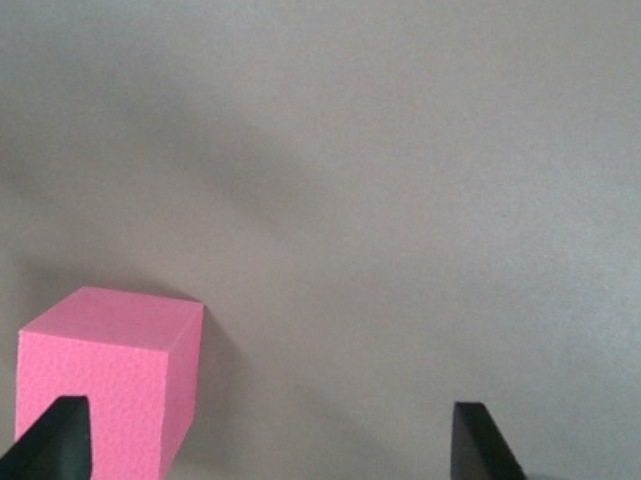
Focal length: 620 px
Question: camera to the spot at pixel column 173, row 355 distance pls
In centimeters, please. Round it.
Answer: Around 25 cm.

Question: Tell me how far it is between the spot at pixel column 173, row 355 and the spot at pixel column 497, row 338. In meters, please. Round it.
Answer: Looks like 0.15 m.

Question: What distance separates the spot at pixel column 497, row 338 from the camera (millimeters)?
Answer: Its depth is about 290 mm.

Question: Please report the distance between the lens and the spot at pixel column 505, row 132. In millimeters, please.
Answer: Its depth is about 270 mm.

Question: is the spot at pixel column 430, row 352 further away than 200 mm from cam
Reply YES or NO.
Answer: YES

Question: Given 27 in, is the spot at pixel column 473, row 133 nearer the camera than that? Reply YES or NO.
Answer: YES

